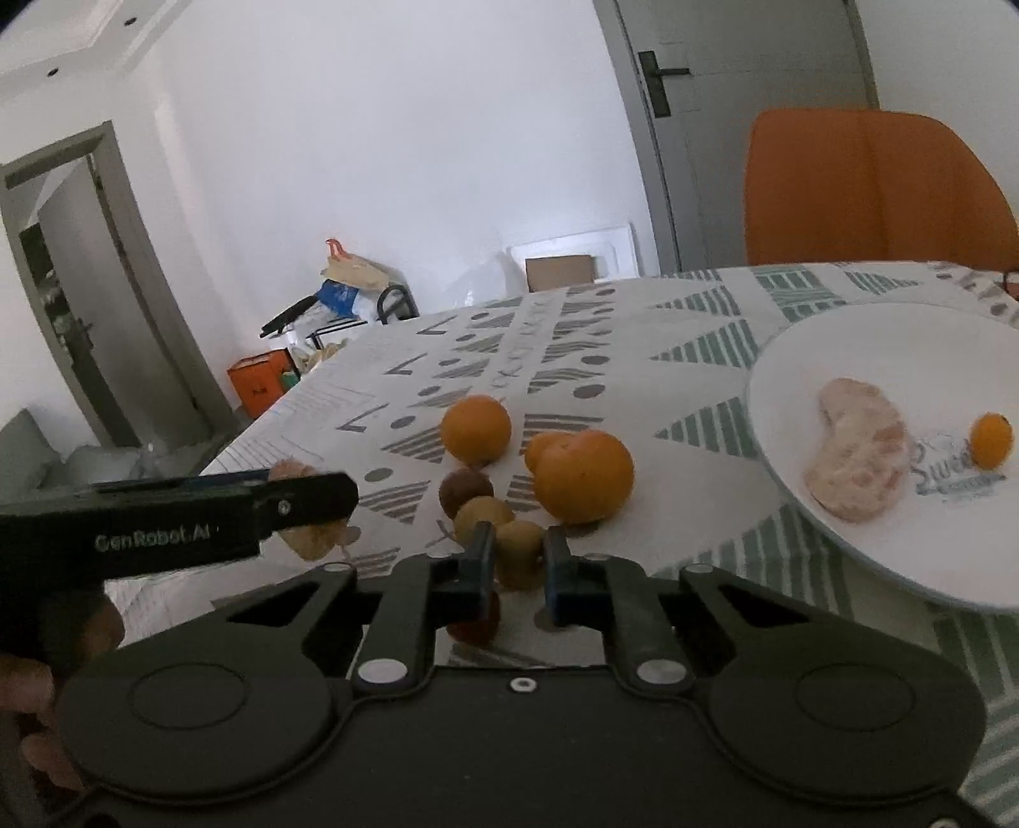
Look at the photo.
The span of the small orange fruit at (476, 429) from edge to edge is 36mm.
